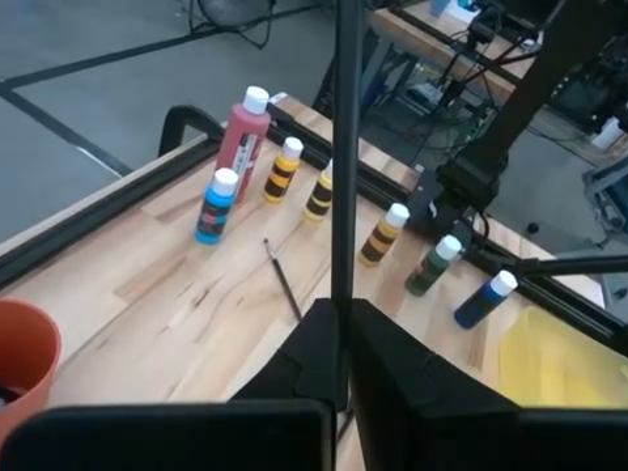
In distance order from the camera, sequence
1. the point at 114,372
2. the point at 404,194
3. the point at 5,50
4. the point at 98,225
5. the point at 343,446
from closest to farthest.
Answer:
the point at 114,372
the point at 343,446
the point at 98,225
the point at 404,194
the point at 5,50

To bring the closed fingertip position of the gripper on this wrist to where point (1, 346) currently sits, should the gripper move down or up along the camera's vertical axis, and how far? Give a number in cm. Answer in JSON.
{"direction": "down", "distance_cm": 5.9}

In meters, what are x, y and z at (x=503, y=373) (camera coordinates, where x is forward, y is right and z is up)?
(0.563, 0.253, -0.185)

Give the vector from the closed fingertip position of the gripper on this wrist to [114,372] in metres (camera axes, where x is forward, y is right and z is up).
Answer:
(0.273, -0.192, -0.105)

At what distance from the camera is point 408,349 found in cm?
7.6

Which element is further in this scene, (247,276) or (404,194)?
(404,194)

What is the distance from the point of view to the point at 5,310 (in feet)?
0.93

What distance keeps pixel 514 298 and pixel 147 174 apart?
0.60 metres

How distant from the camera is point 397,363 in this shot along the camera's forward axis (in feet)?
0.23

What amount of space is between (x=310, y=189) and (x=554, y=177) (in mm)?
3326

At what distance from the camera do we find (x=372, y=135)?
240.8cm

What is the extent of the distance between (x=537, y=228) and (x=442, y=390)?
114.52 inches

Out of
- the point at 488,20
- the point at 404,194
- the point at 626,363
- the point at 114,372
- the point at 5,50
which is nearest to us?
the point at 114,372

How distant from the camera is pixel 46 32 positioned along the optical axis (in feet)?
7.47

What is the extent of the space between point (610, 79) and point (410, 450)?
2.21 m

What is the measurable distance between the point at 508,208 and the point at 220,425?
294.0 cm

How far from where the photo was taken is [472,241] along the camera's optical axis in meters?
0.72

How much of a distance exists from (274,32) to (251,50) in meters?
0.56

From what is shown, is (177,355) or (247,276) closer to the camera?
(177,355)

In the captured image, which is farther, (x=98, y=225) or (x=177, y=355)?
(x=98, y=225)

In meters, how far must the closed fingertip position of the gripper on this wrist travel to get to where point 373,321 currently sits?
0.02

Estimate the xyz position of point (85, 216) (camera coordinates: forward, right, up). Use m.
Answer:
(0.476, -0.258, 0.021)

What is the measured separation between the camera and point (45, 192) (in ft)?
5.05

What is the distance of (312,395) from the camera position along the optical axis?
6.0 cm

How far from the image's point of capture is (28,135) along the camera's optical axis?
5.615 ft

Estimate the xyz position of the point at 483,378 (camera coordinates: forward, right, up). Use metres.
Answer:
(0.549, 0.221, -0.187)

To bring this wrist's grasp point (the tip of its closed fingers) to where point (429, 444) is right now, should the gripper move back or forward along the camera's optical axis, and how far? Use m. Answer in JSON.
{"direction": "back", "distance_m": 0.055}
